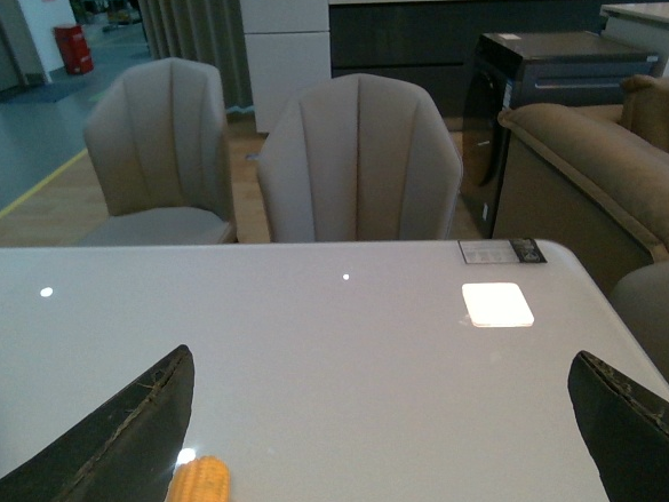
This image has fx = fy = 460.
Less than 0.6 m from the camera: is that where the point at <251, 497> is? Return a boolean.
True
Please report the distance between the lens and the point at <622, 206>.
1.09 m.
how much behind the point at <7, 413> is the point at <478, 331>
0.11 m.
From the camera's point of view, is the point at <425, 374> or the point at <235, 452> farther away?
The point at <425, 374>.
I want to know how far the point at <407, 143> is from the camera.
1.02 m.
